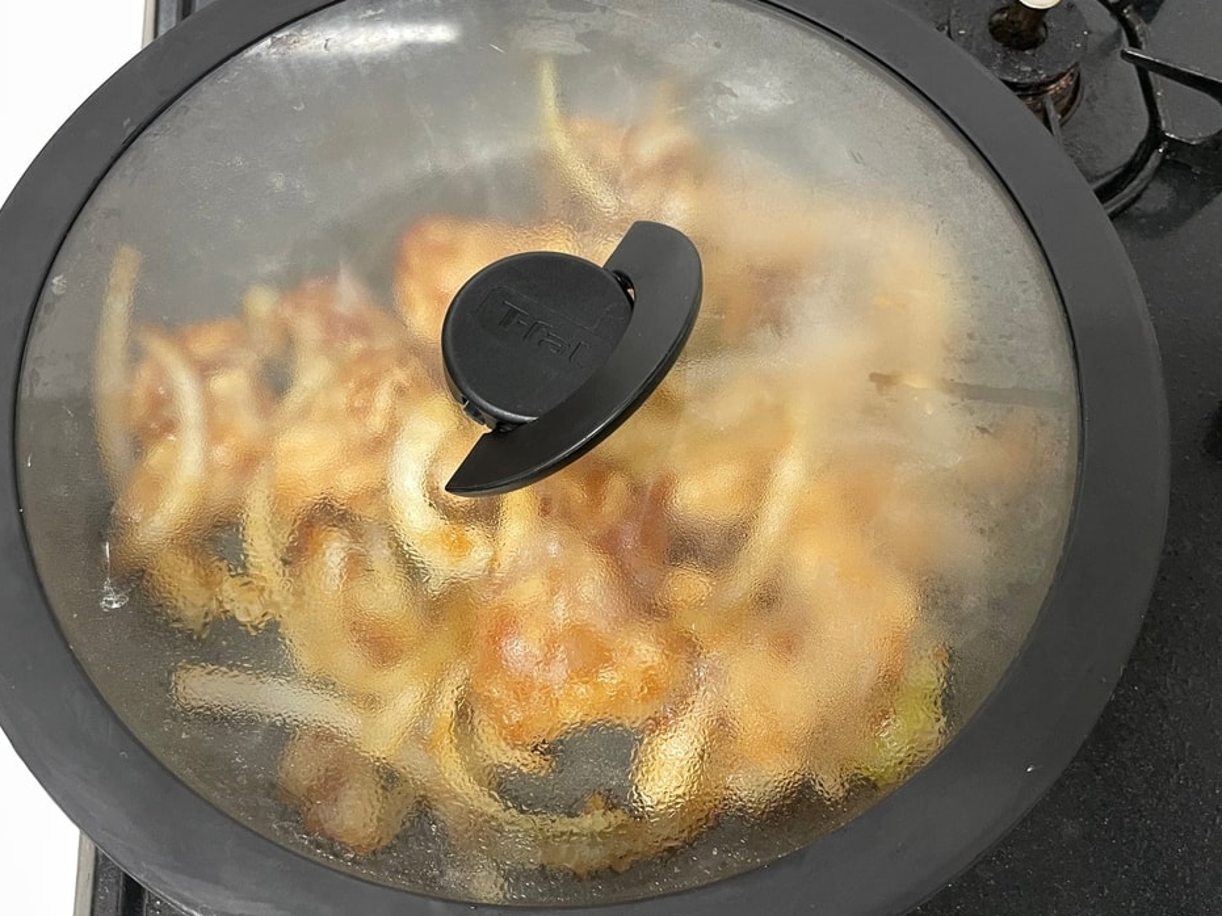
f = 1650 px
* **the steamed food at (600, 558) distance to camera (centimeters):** 37
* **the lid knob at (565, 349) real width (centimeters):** 5
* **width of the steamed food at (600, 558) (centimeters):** 21
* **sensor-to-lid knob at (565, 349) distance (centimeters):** 37
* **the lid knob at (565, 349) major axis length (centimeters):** 8
